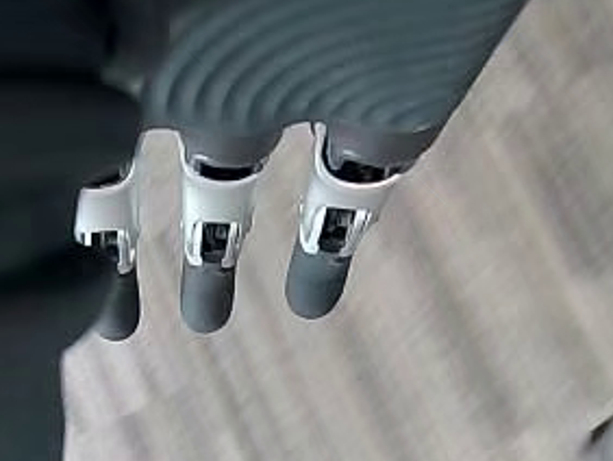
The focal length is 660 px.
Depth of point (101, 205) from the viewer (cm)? 13.7 cm from the camera.
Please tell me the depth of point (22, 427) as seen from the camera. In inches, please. The depth is 2.3 in.
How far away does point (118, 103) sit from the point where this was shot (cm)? Depth: 6.6 cm.
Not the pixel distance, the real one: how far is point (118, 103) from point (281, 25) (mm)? Looks like 26 mm.
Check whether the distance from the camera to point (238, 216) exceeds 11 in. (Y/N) N
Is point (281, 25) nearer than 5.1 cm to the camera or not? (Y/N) N
